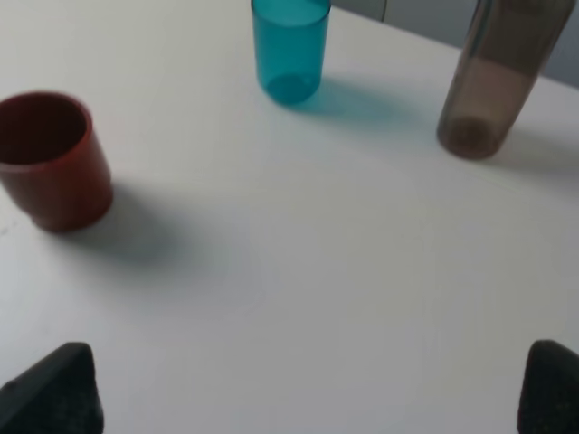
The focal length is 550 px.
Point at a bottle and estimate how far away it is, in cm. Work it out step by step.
Pixel: (485, 115)
Edge pixels: (463, 51), (532, 86)
Span in the image = sqrt((532 - 463)^2 + (86 - 51)^2) = 77 px
True span ≈ 6.0 cm
Distance from the camera = focal length * true span / span in the image = 550 * 6.0 / 77 = 42.9 cm
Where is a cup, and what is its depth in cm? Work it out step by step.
Pixel: (55, 174)
Edge pixels: (26, 93), (73, 230)
Span in the image = sqrt((73 - 26)^2 + (230 - 93)^2) = 145 px
True span ≈ 10.6 cm
Distance from the camera = focal length * true span / span in the image = 550 * 10.6 / 145 = 40.2 cm
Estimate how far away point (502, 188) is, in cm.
49.5
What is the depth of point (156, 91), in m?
0.537
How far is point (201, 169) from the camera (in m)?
0.484
